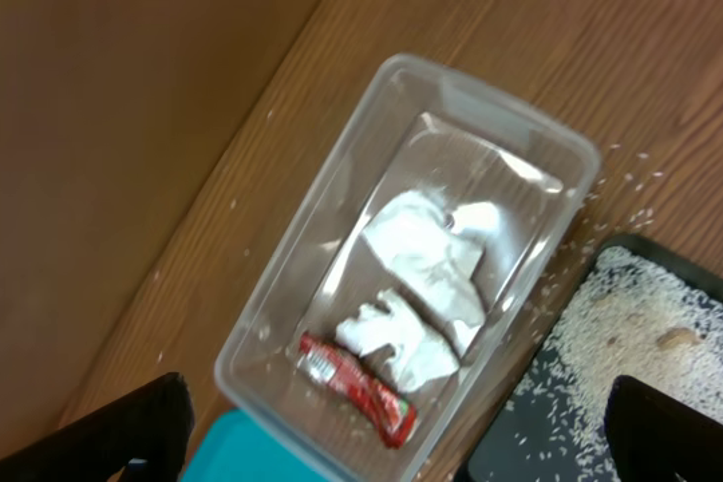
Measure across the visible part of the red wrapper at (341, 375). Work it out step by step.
Actual size: about 13.6 cm
Edges: (301, 339), (408, 434)
Apparent size = sqrt((408 - 301)^2 + (434 - 339)^2) = 143 px
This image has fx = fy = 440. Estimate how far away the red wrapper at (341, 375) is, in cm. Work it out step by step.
Depth = focal length * actual size / apparent size = 440 * 13.6 / 143 = 41.8 cm
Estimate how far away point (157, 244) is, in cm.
49.8
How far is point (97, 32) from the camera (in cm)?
31.5
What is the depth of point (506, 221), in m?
0.409
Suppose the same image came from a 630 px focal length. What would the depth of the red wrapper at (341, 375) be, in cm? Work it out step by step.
Depth = focal length * actual size / apparent size = 630 * 13.6 / 143 = 59.9 cm
